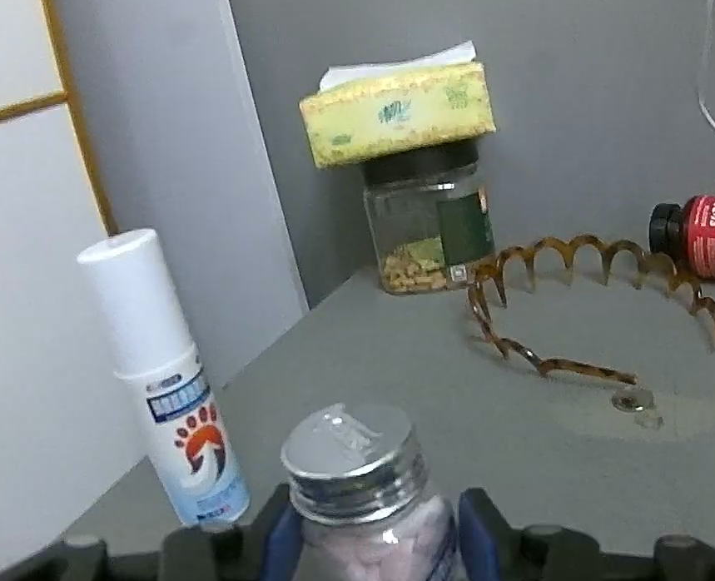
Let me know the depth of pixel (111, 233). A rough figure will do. 44cm
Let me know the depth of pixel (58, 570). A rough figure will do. 8cm
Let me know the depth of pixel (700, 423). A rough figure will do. 22cm
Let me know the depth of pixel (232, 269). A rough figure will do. 56cm
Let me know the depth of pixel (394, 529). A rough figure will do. 11cm
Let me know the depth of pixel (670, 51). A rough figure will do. 38cm
